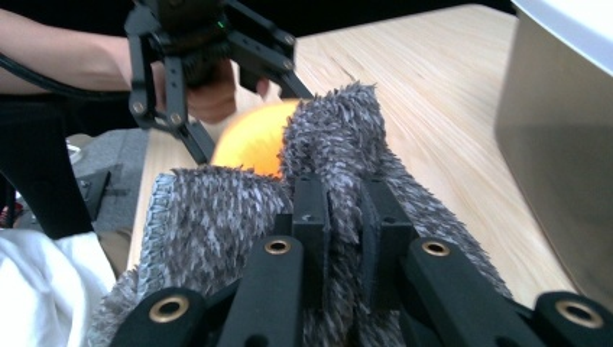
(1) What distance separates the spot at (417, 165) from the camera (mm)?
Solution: 282 mm.
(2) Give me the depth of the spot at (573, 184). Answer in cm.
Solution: 18.0 cm, roughly.
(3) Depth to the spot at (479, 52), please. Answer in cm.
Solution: 44.4 cm.
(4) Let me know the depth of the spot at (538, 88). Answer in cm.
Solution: Looks like 21.2 cm.
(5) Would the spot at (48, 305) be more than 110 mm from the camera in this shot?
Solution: yes
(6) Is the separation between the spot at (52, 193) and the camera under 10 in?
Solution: no
